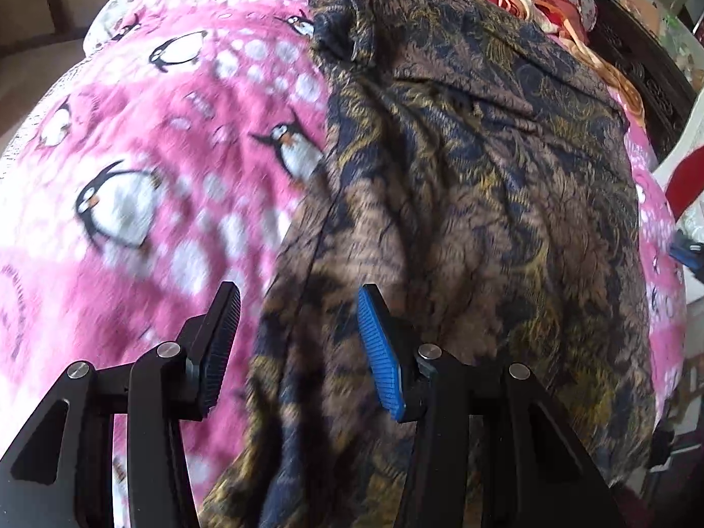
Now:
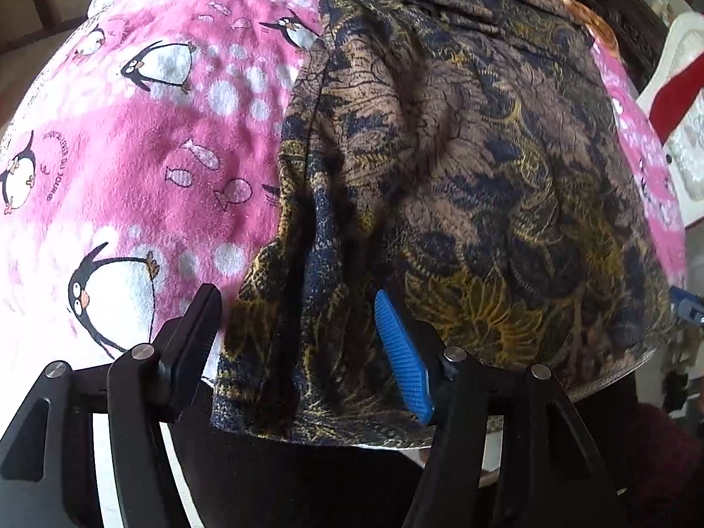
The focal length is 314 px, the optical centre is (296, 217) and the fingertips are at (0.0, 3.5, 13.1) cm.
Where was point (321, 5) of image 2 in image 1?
[330, 106]
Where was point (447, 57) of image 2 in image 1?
[476, 181]
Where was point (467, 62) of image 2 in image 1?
[497, 188]
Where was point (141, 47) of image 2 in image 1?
[100, 164]
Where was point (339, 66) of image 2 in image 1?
[340, 226]
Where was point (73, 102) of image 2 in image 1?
[28, 230]
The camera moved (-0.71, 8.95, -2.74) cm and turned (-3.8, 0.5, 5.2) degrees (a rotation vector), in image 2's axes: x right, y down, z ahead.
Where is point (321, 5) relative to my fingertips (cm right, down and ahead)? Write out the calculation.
In image 1: (330, 106)
Lens distortion: too large to triangulate
Depth ≈ 21.8 cm
Right of the camera ≈ 2.0 cm
Down from the camera ≈ -17.6 cm
Offset = (right, down, depth) - fingertips = (2.0, -17.6, 21.8) - (0.0, 3.5, 13.1) = (2.0, -21.1, 8.7) cm
Between the fingers? no
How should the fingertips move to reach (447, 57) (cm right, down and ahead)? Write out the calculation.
In image 1: (476, 181)
Lens distortion: too large to triangulate
Depth ≈ 22.6 cm
Right of the camera ≈ 13.2 cm
Down from the camera ≈ -14.0 cm
Offset = (right, down, depth) - fingertips = (13.2, -14.0, 22.6) - (0.0, 3.5, 13.1) = (13.2, -17.5, 9.5) cm
Between the fingers? no
